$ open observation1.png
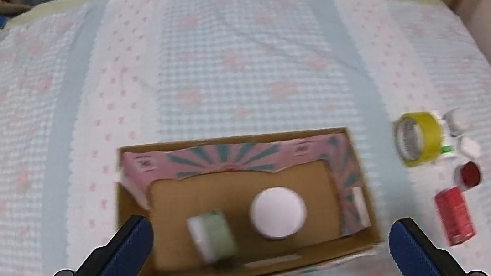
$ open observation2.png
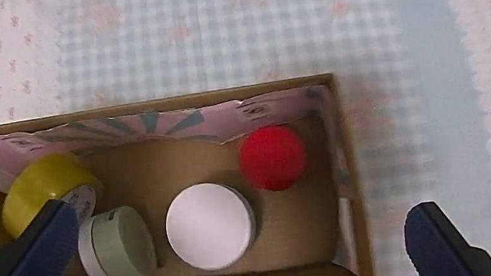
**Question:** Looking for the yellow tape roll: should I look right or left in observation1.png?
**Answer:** right

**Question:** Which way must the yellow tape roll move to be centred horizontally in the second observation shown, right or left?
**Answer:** right

